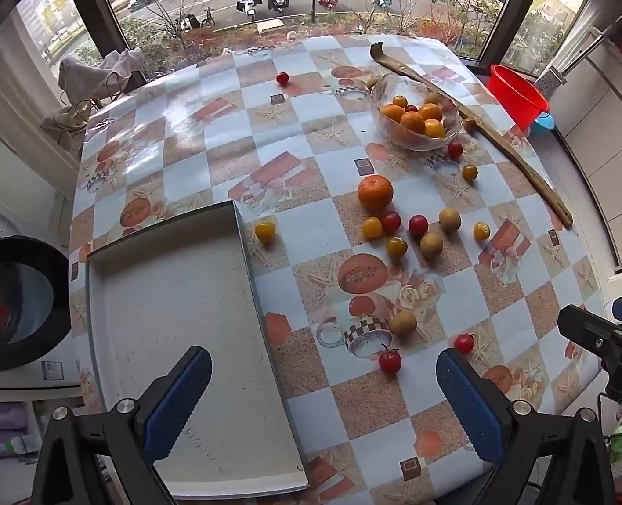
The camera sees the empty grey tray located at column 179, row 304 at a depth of 26.1 cm.
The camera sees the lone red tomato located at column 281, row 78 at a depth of 36.3 cm.
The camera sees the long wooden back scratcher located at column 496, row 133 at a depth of 33.0 cm.
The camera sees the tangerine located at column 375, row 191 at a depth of 26.9 cm.
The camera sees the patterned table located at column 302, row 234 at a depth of 28.7 cm.
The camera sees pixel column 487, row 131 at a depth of 33.1 cm.
